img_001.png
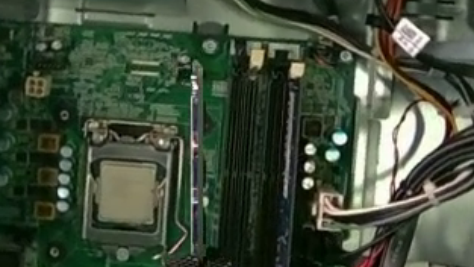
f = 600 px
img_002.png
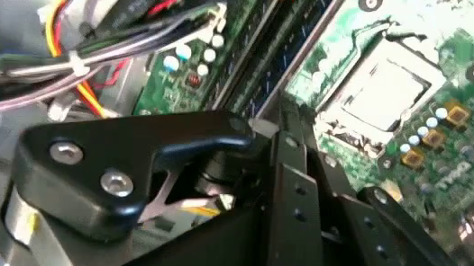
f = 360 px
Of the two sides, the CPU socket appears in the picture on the right.
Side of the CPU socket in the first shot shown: left.
